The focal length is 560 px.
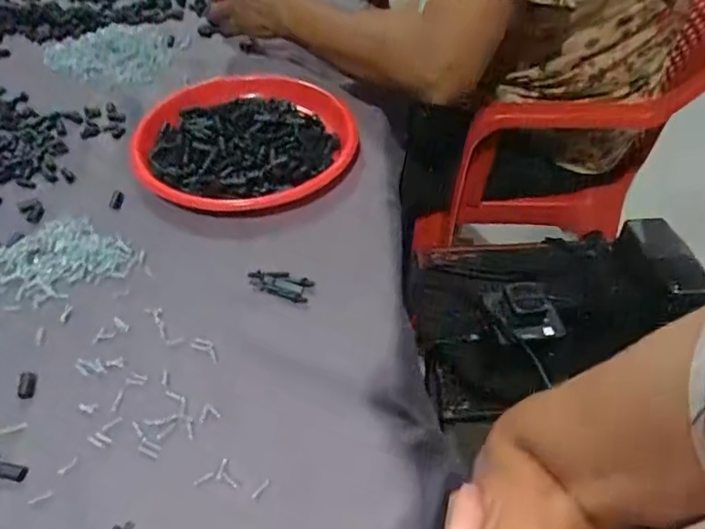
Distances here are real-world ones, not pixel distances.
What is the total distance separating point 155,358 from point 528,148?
1.628ft

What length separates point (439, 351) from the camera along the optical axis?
0.600m

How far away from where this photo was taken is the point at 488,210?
2.656 ft

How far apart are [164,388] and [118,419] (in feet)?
0.118

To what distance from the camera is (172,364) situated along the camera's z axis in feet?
1.376

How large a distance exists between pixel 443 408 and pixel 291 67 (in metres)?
0.435

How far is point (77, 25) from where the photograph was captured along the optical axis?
76.3 cm

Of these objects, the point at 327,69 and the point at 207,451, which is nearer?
the point at 207,451

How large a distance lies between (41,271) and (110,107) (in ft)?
0.799

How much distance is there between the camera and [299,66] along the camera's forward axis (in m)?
0.677

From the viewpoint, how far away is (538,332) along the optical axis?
603 mm

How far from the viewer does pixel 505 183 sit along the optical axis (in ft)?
2.597

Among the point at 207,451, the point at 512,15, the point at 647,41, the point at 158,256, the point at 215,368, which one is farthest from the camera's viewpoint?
the point at 647,41

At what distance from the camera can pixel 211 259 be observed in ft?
1.609

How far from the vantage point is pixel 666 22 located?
60.8 centimetres

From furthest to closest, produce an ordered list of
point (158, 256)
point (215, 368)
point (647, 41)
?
point (647, 41), point (158, 256), point (215, 368)

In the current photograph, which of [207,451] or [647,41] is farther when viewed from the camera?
[647,41]

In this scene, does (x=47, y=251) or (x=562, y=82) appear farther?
(x=562, y=82)

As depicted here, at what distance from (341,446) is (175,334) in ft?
0.520

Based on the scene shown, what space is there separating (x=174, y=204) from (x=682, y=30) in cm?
59.3

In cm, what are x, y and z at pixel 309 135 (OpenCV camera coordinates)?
(-4.5, -13.5, 58.9)

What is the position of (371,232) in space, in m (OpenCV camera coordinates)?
(0.018, -0.031, 0.531)

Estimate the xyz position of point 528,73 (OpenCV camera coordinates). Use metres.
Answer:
(0.208, -0.226, 0.666)
